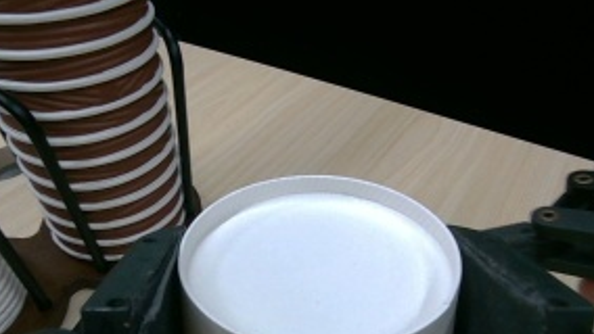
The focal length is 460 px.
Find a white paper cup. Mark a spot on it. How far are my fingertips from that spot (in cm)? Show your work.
Where the fingertips would meet: at (316, 256), depth: about 11.4 cm
White paper cup: at (318, 259), depth: about 9.2 cm
Forward = object depth - fingertip depth = 9.2 - 11.4 = -2.2 cm
Right of the fingertips: about -0.1 cm
Down from the fingertips: about -0.1 cm
Straight-line distance = sqrt(forward^2 + right^2 + down^2) = sqrt((-2.2)^2 + (-0.1)^2 + (-0.1)^2) = 2.2 cm
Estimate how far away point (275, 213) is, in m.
0.107
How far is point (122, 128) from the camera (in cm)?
22.0
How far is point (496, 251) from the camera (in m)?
0.088
